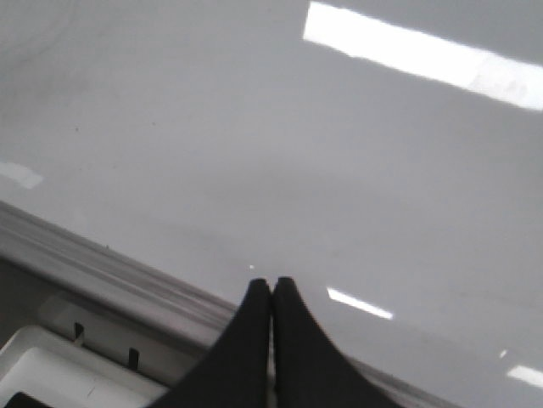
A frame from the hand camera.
Q1. Assess if pixel (308, 327) is at a larger distance from the camera than pixel (232, 253).
A1. No

Q2. Estimate the true distance between pixel (25, 74) and pixel (468, 184).
A2. Approximately 7.5 inches

Q3. So is pixel (468, 184) further from the camera than 20 inches, would you say?
A3. No

